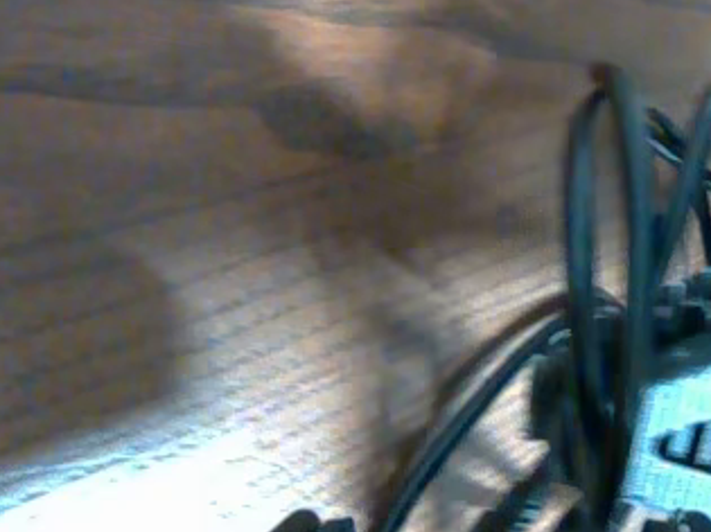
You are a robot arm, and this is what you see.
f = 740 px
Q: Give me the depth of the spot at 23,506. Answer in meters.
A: 0.105 m
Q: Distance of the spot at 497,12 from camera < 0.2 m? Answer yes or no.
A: Yes
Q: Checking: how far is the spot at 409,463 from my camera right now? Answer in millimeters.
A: 143 mm
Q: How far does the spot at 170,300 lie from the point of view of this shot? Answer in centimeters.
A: 11.3 cm
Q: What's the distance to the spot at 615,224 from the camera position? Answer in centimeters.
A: 17.3 cm
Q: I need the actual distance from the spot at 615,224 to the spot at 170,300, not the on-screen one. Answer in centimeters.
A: 10.9 cm
